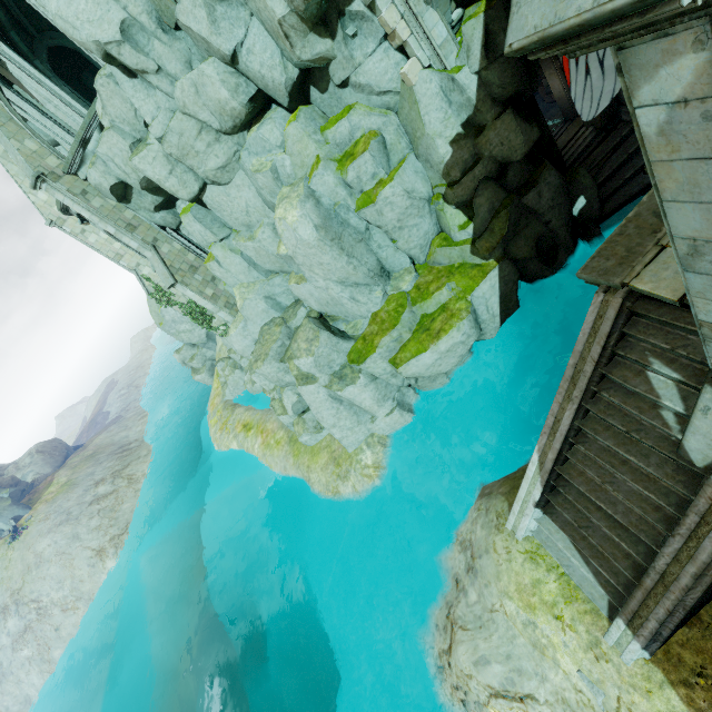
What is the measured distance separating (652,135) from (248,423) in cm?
2441

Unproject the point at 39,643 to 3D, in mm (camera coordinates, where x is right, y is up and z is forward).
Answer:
(-24922, -22644, 28031)

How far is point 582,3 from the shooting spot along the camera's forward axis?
64.7 inches

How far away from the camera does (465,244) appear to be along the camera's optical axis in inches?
485

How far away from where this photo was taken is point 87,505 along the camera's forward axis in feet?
110

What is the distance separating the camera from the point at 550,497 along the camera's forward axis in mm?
7652

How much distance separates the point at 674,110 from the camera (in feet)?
7.04

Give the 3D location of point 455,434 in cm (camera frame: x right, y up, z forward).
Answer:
(377, -297, 1348)

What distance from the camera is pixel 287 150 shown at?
12.8 metres

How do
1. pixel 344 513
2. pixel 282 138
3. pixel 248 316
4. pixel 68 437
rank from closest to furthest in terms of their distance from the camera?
pixel 282 138, pixel 344 513, pixel 248 316, pixel 68 437

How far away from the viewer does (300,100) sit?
12.5 meters

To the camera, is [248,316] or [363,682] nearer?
[363,682]

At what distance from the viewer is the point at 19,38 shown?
19406 mm

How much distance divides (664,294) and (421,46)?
30.4 feet

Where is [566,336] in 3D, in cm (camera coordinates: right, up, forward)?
(726, 67, 1227)

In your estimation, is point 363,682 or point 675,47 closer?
point 675,47

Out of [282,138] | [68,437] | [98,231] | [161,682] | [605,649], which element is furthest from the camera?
[68,437]

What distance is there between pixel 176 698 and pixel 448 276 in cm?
3068

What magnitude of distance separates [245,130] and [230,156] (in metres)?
1.20

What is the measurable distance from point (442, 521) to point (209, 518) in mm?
18267

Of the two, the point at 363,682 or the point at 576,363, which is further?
the point at 363,682

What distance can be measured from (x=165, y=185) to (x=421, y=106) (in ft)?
34.6

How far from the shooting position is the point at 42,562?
3036 cm
